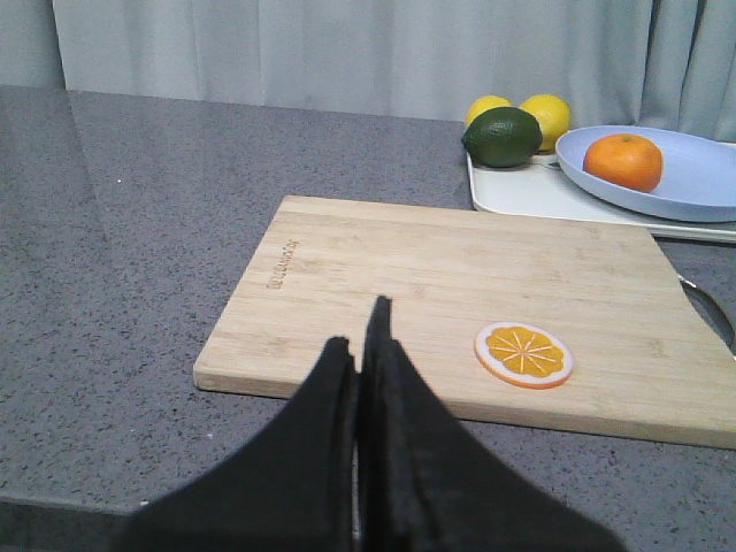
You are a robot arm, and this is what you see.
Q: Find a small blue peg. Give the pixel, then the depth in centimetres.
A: This photo doesn't show any small blue peg.
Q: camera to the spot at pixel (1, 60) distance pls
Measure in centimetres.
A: 83.4 centimetres or so.
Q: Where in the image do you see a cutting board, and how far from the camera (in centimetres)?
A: (403, 289), 40.7 centimetres
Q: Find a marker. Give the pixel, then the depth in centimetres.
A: I can't tell, because I don't see any marker.
